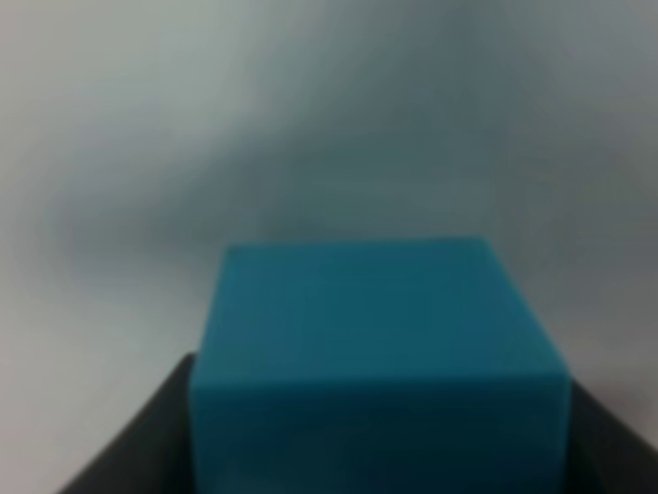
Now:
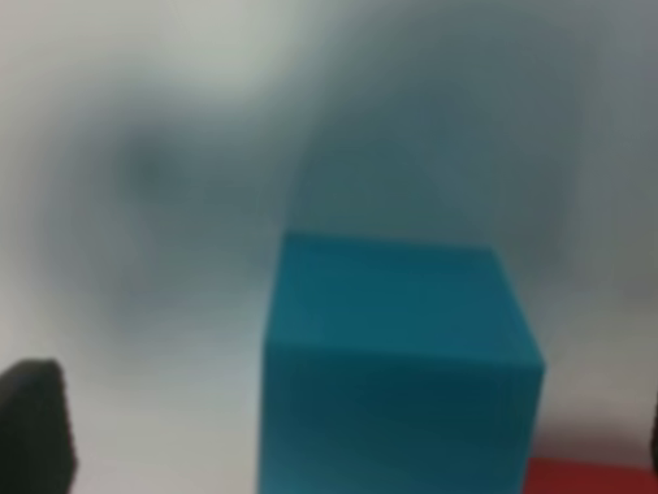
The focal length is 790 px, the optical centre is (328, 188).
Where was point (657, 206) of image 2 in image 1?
[513, 180]
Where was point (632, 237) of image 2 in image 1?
[499, 213]
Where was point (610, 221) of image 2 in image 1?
[476, 202]
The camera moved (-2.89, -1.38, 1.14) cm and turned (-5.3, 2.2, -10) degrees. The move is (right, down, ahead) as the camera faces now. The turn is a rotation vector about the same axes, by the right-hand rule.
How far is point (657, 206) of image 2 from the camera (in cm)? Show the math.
Match in image 1: (513, 180)
Lens distortion: small
Without the rotation = (513, 180) rotated by (5.3, -2.2, 10) degrees = (487, 137)
Parallax in x = 487 - 657 = -170 px
Pixels from centre = 487 - 328 = 159 px
Depth = (focal length × move right - pixels from centre × move ahead) / parallax = (790 × (-2.89) - 159 × 1.14) / (-170) = (-2283.1 - 181.26) / (-170) = -2464.36 / (-170) = 14.5 cm
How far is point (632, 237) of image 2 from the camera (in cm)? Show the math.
Match in image 1: (499, 213)
Lens distortion: small
Without the rotation = (499, 213) rotated by (5.3, -2.2, 10) degrees = (467, 167)
Parallax in x = 467 - 632 = -165 px
Pixels from centre = 467 - 328 = 139 px
Depth = (focal length × move right - pixels from centre × move ahead) / parallax = (790 × (-2.89) - 139 × 1.14) / (-165) = (-2283.1 - 158.46) / (-165) = -2441.56 / (-165) = 14.8 cm
